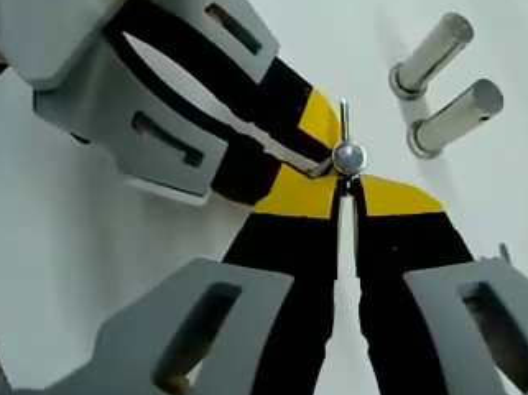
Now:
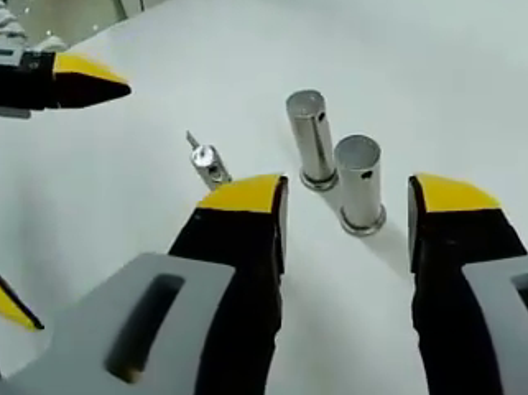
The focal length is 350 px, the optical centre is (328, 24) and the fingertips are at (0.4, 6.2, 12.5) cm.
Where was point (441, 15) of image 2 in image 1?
out of view
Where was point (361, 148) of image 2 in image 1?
[491, 96]
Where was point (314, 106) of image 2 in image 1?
[464, 35]
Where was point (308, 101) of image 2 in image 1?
[461, 27]
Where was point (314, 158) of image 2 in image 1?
[422, 71]
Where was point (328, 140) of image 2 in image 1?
[444, 63]
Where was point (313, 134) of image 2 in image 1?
[443, 53]
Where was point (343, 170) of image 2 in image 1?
[464, 103]
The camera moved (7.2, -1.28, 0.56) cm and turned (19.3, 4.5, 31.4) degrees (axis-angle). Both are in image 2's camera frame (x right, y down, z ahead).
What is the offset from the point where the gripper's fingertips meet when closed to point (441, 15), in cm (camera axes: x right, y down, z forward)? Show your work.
In image 1: out of view, so can't triangulate
Depth by eye: about 34.4 cm
Right of the camera: about 11.6 cm
Down from the camera: about -0.9 cm
From the fingertips = (right, down, depth) - fingertips = (11.6, -0.9, 34.4) - (0.4, 6.2, 12.5) = (11.2, -7.1, 21.9) cm
Between the fingers? no
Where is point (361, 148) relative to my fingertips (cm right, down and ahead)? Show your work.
In image 1: (491, 96)
Lens distortion: too large to triangulate
Depth by eye: about 13.9 cm
Right of the camera: about 1.4 cm
Down from the camera: about 5.2 cm
From the fingertips = (right, down, depth) - fingertips = (1.4, 5.2, 13.9) - (0.4, 6.2, 12.5) = (1.0, -1.0, 1.4) cm
Between the fingers? maybe
